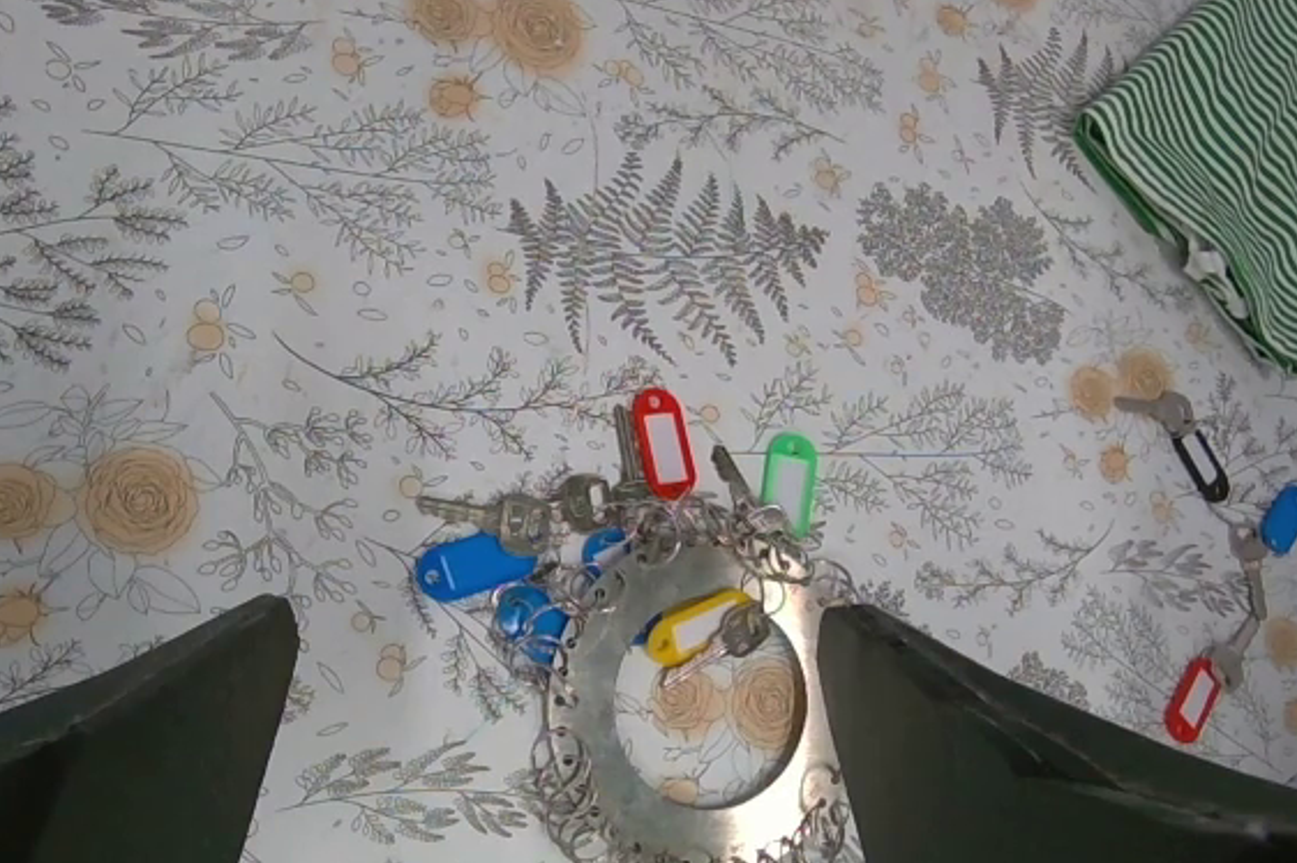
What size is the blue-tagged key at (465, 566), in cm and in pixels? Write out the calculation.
Real size ≈ 3.7 cm
Opposite edges: (419, 580), (512, 554)
Size in the image = √((512 - 419)² + (580 - 554)²) = 97 px
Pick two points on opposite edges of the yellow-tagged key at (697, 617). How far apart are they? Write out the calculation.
Real size ≈ 4.1 cm
Opposite edges: (656, 660), (726, 589)
Size in the image = √((726 - 656)² + (660 - 589)²) = 100 px
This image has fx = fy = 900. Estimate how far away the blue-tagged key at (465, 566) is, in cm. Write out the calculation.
Depth = focal length × real size / size in the image = 900 × 3.7 / 97 = 34.3 cm
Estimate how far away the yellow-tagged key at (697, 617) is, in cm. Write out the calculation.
Depth = focal length × real size / size in the image = 900 × 4.1 / 100 = 36.9 cm
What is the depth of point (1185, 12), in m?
0.538
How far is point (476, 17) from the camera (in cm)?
38.6
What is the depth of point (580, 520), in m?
0.363
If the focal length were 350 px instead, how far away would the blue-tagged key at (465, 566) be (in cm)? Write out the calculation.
Depth = focal length × real size / size in the image = 350 × 3.7 / 97 = 13.4 cm
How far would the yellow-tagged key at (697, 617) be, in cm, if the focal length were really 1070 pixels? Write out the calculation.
Depth = focal length × real size / size in the image = 1070 × 4.1 / 100 = 43.9 cm
